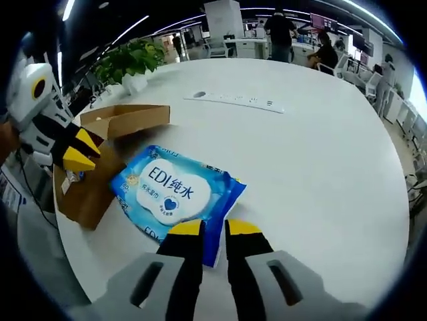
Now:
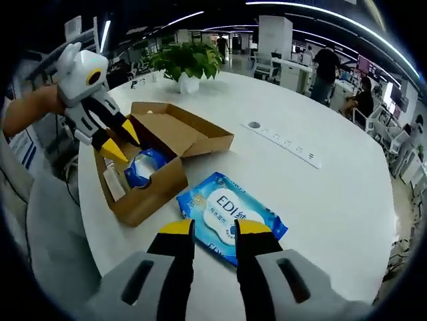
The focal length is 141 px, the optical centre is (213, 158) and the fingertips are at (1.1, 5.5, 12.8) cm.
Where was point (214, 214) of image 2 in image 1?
[146, 190]
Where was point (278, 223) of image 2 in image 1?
[228, 180]
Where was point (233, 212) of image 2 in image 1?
[167, 182]
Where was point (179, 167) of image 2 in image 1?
[110, 151]
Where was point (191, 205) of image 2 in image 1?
[125, 188]
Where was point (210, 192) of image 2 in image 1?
[143, 167]
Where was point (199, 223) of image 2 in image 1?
[134, 205]
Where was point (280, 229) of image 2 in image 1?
[232, 187]
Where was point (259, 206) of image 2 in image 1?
[198, 167]
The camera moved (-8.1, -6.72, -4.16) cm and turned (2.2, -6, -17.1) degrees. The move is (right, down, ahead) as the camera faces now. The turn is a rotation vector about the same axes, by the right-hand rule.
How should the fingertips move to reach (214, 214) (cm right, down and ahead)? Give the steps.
In image 1: (146, 190)
Lens distortion: too large to triangulate
Depth ≈ 21.5 cm
Right of the camera ≈ 0.1 cm
Down from the camera ≈ 9.1 cm
Offset = (right, down, depth) − fingertips = (0.1, 9.1, 21.5) − (1.1, 5.5, 12.8) = (-1.0, 3.6, 8.7) cm
Between the fingers? no
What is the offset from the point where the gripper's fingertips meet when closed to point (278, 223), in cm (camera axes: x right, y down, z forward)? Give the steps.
In image 1: (228, 180)
Lens distortion: too large to triangulate
Depth ≈ 19.3 cm
Right of the camera ≈ 10.4 cm
Down from the camera ≈ 10.5 cm
Offset = (right, down, depth) − fingertips = (10.4, 10.5, 19.3) − (1.1, 5.5, 12.8) = (9.3, 5.0, 6.5) cm
Between the fingers? no
